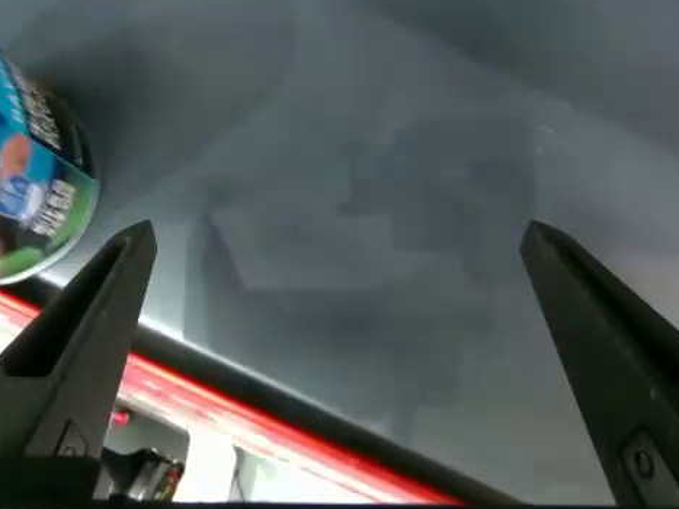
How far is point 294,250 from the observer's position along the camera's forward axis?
0.524 ft

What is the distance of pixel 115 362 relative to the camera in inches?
3.82

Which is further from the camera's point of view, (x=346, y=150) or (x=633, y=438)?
(x=346, y=150)

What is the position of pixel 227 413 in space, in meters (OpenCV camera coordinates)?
(-0.035, 0.051, 0.149)

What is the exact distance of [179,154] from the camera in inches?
6.25

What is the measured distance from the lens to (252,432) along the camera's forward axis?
0.489 ft

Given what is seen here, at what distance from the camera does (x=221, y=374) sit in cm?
15.1

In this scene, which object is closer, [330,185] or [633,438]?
[633,438]

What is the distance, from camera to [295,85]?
168 mm

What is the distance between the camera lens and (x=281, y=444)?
0.491 ft

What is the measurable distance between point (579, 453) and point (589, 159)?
102mm

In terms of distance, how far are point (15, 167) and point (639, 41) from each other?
0.213m

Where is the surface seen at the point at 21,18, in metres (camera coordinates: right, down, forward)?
(-0.111, -0.083, 0.158)

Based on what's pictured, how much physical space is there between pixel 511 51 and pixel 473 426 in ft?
0.439

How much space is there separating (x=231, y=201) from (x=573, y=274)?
10.3 centimetres

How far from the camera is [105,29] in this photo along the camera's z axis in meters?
0.161

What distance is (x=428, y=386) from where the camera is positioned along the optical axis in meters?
0.160

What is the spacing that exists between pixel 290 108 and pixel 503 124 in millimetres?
77

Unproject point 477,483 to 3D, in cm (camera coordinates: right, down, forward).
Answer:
(4.5, 7.5, 15.9)

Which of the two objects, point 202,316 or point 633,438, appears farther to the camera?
point 202,316

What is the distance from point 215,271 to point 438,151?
0.088 m
